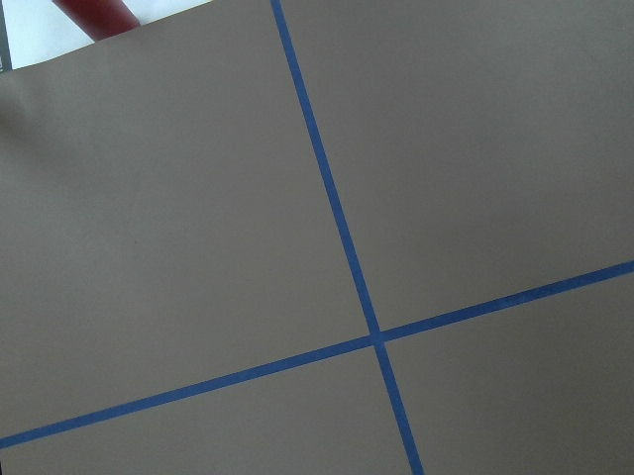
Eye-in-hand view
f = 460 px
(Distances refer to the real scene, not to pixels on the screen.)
> What is the distance between the spot at pixel (234, 309) and the spot at pixel (96, 343), measured point to point?
approx. 5.6in
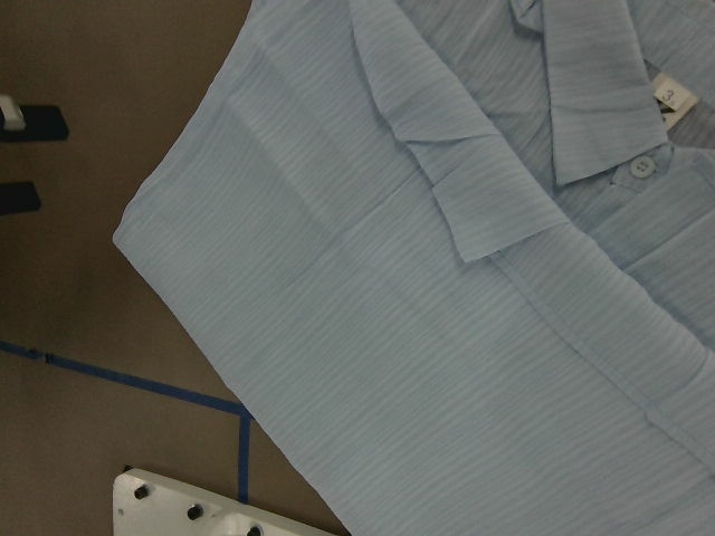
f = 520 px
> What is the distance between the spot at pixel (201, 363) and the spot at pixel (673, 307), measured point to point?
approx. 13.6in
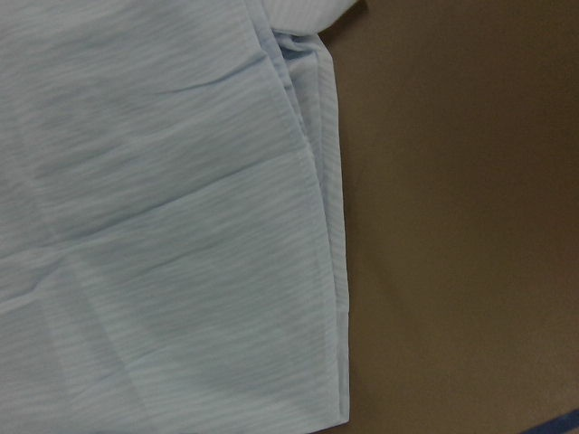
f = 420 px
> What is the distance between the spot at pixel (211, 414) and the spot at pixel (137, 155), measured point to point?
approx. 6.1in
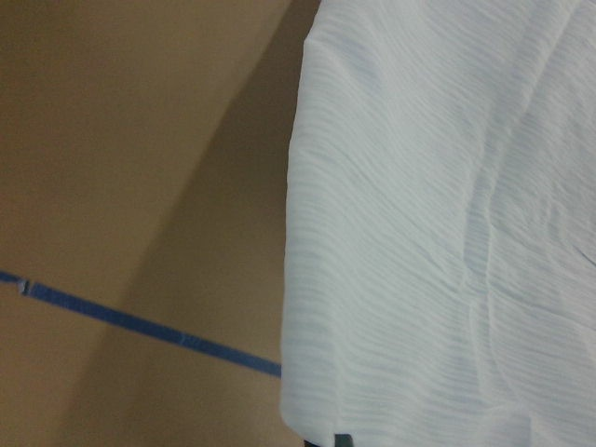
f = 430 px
> What is the distance between the spot at pixel (304, 386) and the spot at pixel (240, 182), measured point to point?
approx. 6.1in
